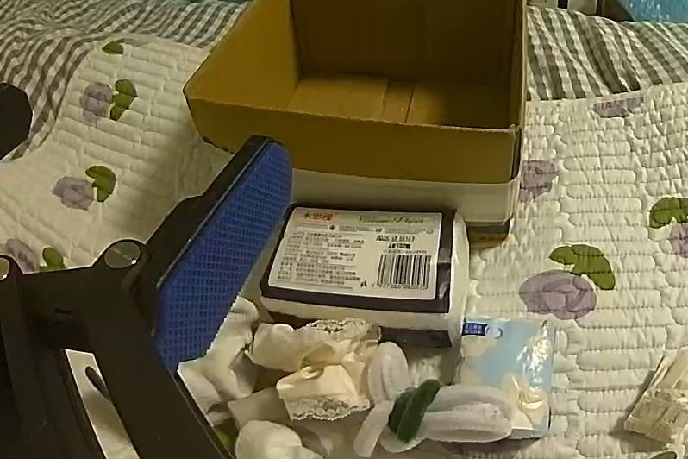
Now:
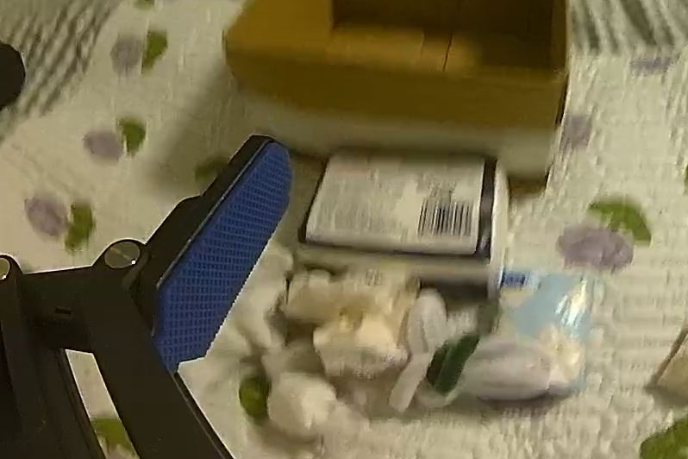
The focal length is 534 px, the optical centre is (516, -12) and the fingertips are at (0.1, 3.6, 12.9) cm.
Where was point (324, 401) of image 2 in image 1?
[289, 447]
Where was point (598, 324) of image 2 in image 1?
[562, 370]
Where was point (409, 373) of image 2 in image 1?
[372, 420]
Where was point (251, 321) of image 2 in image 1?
[218, 369]
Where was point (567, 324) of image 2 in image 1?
[529, 371]
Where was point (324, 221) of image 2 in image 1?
[286, 272]
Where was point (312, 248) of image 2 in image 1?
[274, 299]
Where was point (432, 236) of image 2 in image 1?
[391, 287]
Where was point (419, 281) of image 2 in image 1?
[380, 331]
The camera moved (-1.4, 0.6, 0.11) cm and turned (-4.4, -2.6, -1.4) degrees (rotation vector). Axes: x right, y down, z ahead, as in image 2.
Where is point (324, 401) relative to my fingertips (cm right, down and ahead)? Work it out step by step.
Match in image 1: (289, 447)
Lens distortion: too large to triangulate
Depth ≈ 18.9 cm
Right of the camera ≈ -9.4 cm
Down from the camera ≈ 20.1 cm
From the fingertips = (right, down, depth) − fingertips = (-9.4, 20.1, 18.9) − (0.1, 3.6, 12.9) = (-9.5, 16.5, 6.0) cm
Would closing now pinch that exact spot? no
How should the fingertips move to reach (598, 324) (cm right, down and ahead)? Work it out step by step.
Match in image 1: (562, 370)
Lens distortion: too large to triangulate
Depth ≈ 26.0 cm
Right of the camera ≈ 4.8 cm
Down from the camera ≈ 19.3 cm
From the fingertips = (right, down, depth) − fingertips = (4.8, 19.3, 26.0) − (0.1, 3.6, 12.9) = (4.7, 15.7, 13.1) cm
Would closing now pinch that exact spot? no
